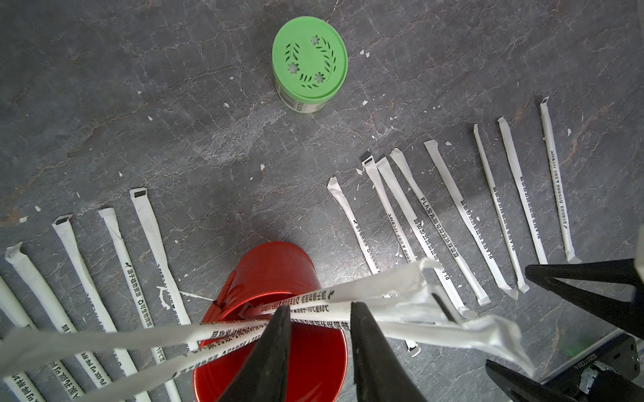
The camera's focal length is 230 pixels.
[request] Tell me whether the hand should shift up or down, as the wrist camera sees it, to point at the green-lidded jar near 310,65. Reply in plain English.
[reply] Needs to go up.
[request] Along the gripper's axis, how far is the green-lidded jar near 310,65 ahead of the jaws? Reply in plain English.
[reply] Approx. 16.4 cm.
[request] Is the red can near 278,268 within 4 cm of the gripper's line of approach?
[reply] No
[request] How far to the side of the end effector does the green-lidded jar near 310,65 lie? Reply in plain English.
[reply] Looks like 1.0 cm left.
[request] After going 16 cm forward, am I still short of the red can near 278,268?
[reply] No
